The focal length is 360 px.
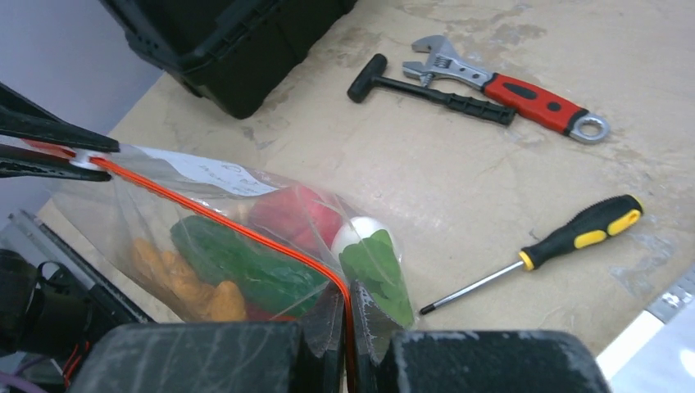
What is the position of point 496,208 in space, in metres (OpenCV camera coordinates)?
(0.138, 0.007, 0.344)

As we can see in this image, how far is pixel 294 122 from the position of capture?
19.15 inches

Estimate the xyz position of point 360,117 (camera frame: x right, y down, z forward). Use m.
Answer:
(0.008, -0.106, 0.454)

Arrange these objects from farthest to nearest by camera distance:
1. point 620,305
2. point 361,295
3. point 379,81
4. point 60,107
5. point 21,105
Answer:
1. point 60,107
2. point 379,81
3. point 620,305
4. point 21,105
5. point 361,295

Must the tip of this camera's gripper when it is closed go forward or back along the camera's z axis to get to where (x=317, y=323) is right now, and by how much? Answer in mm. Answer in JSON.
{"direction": "back", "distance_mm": 56}

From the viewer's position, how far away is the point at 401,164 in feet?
1.316

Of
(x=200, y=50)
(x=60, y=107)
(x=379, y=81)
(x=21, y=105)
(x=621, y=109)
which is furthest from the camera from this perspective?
(x=60, y=107)

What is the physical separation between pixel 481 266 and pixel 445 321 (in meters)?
0.059

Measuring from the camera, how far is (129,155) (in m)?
0.198

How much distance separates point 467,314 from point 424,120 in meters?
0.225

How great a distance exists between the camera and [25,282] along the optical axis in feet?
1.125

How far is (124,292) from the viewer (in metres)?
0.435

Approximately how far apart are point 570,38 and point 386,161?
10.33 inches

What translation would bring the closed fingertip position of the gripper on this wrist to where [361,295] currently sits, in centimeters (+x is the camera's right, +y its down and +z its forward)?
(0.5, -0.5, -3.0)

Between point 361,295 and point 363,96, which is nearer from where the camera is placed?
point 361,295

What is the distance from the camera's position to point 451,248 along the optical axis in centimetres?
33.8

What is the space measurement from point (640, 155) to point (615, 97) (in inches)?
2.88

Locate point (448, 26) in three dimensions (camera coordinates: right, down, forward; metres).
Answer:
(0.131, -0.240, 0.487)

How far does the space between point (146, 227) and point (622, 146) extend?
403 mm

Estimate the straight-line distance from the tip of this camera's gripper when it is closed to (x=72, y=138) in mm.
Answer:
141

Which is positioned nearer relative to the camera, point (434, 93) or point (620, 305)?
point (620, 305)

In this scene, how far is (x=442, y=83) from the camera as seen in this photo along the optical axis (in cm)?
43.8

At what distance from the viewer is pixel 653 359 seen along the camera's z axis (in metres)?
0.195

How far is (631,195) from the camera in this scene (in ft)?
1.022

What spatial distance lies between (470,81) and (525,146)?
0.106 metres

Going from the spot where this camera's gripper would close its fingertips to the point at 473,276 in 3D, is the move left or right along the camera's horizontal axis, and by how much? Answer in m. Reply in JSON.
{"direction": "right", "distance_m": 0.110}

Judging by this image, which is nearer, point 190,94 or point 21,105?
point 21,105
